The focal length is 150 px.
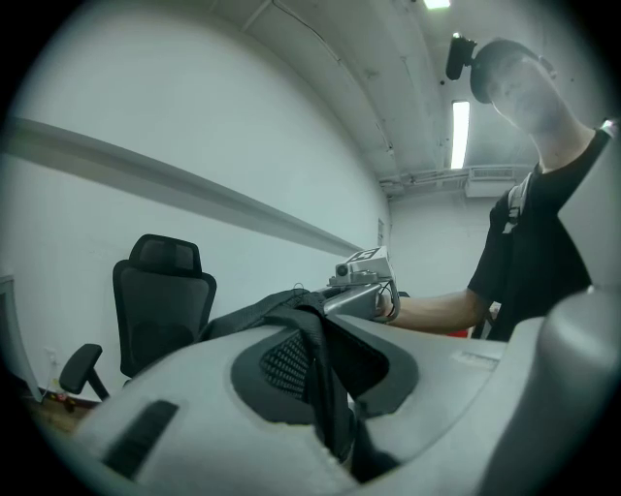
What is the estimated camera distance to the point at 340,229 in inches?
59.12

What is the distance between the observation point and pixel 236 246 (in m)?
0.877

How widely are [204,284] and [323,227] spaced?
998 millimetres

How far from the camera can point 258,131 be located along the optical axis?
791mm

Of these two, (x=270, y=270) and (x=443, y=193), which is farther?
(x=443, y=193)

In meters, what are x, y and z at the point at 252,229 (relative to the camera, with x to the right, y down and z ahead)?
(-0.414, -0.125, 0.965)

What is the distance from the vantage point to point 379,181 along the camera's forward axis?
102.85 inches

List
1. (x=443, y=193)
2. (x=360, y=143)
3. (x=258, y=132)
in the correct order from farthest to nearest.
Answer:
(x=443, y=193), (x=360, y=143), (x=258, y=132)

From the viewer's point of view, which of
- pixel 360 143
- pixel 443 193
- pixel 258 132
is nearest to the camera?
pixel 258 132

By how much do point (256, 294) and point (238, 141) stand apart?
100.3 cm

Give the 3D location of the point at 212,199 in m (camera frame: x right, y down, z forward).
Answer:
(-0.602, -0.292, 0.763)

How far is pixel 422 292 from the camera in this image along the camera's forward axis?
2451 millimetres

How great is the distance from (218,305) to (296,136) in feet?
4.543

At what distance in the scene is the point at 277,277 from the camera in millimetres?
1111

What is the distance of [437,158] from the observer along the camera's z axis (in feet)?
5.839

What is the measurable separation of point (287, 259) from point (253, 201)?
0.530 meters

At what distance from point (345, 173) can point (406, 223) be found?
2.104 meters

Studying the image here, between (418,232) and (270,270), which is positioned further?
(418,232)

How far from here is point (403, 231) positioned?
289.6cm

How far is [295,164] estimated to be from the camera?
3.416 feet

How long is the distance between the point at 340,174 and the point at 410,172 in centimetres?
179.2

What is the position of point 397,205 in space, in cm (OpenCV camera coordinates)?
(195.6, -95.9, 304.9)
